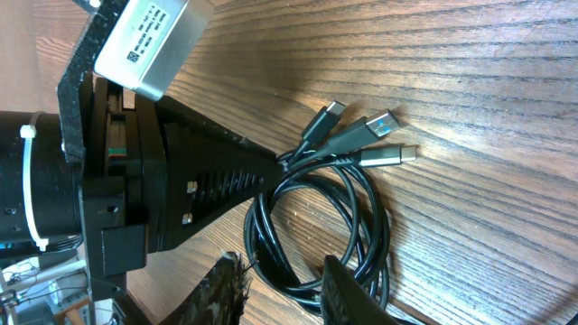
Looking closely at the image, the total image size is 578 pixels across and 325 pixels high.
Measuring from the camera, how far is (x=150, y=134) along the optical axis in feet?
0.41

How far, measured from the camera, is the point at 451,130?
5.58 inches

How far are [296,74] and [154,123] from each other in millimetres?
99

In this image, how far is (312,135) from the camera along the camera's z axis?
168 mm

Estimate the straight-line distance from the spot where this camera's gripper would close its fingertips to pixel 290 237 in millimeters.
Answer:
128

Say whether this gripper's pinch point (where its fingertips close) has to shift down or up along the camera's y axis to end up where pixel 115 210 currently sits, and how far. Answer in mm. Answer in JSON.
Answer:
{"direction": "up", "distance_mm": 18}

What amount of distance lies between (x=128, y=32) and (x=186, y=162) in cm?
5.6

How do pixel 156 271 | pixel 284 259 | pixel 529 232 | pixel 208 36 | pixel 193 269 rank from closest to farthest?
pixel 529 232, pixel 284 259, pixel 208 36, pixel 193 269, pixel 156 271

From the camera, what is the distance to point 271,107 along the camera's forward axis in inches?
8.39

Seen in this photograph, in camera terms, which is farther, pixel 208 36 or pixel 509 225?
pixel 208 36

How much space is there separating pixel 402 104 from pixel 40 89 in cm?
76.9

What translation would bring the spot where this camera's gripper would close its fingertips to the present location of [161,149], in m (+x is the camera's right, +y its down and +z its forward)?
(-0.051, -0.039, 0.024)

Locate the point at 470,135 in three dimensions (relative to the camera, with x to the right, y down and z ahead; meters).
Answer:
(0.086, -0.012, 0.137)

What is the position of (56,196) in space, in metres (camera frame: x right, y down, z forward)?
(-0.090, 0.014, 0.113)

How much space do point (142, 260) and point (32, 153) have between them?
0.189 ft

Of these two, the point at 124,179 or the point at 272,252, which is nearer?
the point at 124,179

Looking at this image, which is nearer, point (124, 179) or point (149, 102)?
point (124, 179)

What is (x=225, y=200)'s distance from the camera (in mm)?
163

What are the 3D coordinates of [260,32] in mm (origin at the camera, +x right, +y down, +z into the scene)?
(-19, -92, 209)

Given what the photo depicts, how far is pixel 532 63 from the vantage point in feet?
0.39

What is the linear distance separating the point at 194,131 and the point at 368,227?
114 millimetres

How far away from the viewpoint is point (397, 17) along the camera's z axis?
15.0 cm

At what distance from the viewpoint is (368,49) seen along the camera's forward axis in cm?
16.2

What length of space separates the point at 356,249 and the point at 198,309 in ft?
0.43

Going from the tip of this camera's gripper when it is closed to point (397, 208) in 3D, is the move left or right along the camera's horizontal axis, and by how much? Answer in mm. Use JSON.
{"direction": "right", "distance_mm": 63}

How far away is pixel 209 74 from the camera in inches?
9.94

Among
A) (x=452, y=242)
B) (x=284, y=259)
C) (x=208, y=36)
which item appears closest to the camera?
(x=452, y=242)
